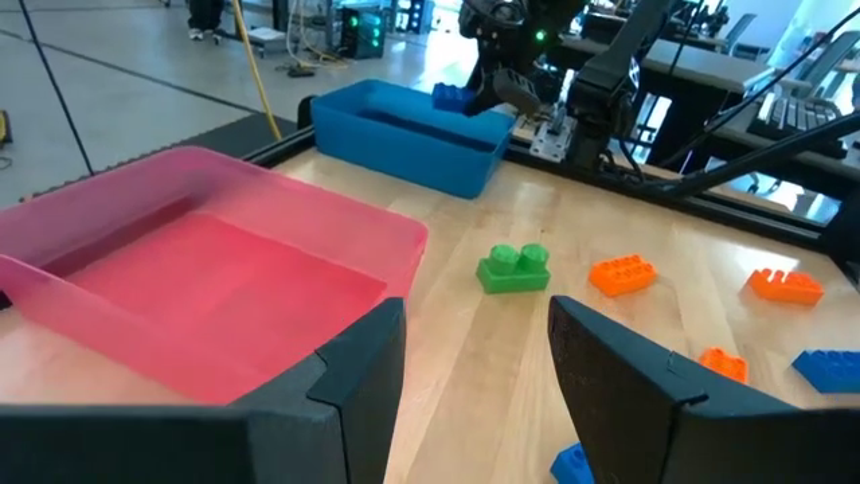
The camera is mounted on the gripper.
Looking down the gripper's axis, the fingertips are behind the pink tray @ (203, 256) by 26.1cm.
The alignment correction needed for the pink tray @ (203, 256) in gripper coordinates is 21.5cm to the left and 8.4cm down.
